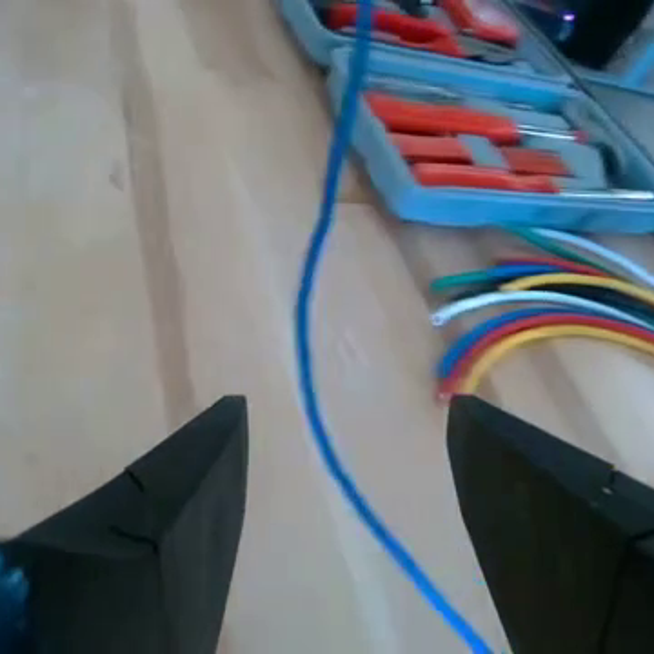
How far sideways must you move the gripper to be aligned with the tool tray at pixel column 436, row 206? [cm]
5.5 centimetres to the right.
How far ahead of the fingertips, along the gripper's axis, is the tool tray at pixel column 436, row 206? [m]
~0.178 metres.
